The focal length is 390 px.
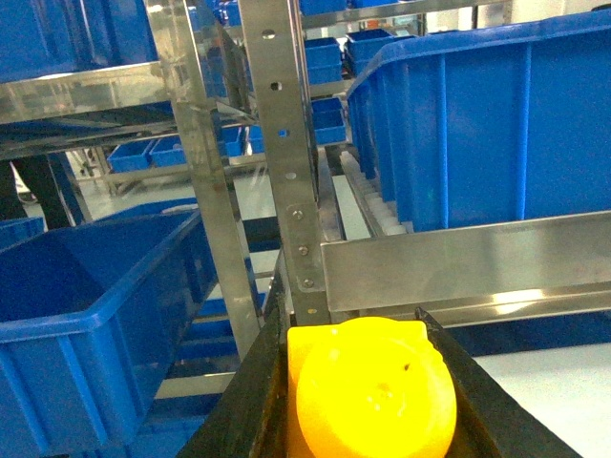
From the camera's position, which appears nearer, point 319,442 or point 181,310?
point 319,442

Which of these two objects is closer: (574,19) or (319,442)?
(319,442)

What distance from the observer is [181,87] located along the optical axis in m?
0.384

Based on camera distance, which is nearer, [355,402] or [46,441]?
[355,402]

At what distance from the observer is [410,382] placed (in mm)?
64

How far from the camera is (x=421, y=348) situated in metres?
0.071

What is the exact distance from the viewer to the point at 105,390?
0.392 m

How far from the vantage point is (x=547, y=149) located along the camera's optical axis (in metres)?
0.327

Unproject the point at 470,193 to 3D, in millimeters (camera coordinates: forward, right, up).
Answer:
(343, 141, 42)

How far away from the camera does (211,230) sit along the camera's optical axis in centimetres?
46.7

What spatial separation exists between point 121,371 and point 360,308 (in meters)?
0.264

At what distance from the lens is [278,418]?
0.252 ft

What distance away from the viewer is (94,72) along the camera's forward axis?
0.388 m

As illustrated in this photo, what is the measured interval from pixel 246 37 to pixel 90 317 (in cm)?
31.4

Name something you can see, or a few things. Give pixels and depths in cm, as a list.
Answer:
- large blue crate [477,125]: 32.2 cm
- deep blue bin [106,309]: 38.7 cm
- yellow block [372,391]: 6.5 cm

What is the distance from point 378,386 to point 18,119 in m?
0.496

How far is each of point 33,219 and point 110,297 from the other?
0.620 m

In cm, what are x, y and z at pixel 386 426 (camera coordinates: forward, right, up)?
(6.1, 1.2, -3.0)
